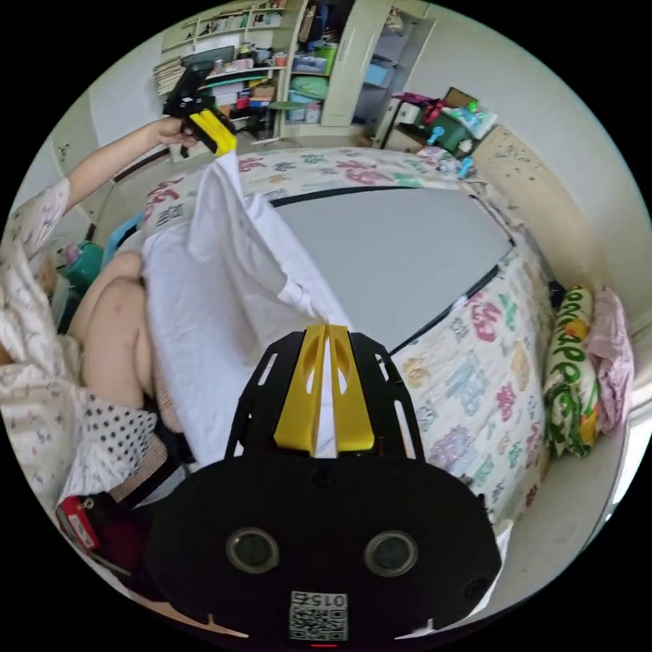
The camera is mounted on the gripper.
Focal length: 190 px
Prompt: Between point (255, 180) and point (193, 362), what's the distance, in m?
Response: About 0.518 m apart.

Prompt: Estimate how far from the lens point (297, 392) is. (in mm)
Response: 77 mm, roughly.

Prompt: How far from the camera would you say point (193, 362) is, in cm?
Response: 27.1 cm.

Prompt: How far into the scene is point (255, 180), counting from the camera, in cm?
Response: Its depth is about 44.0 cm.

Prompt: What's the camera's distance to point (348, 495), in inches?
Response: Maybe 1.6 in.

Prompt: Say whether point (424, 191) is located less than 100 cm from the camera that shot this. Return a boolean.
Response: True

